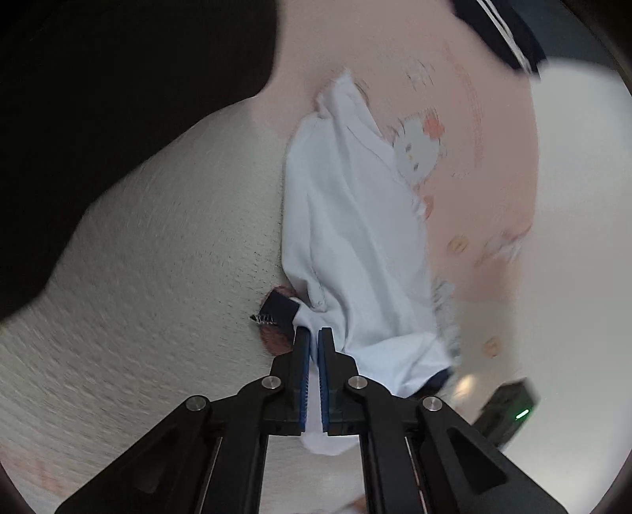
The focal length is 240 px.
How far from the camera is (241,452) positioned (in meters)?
0.048
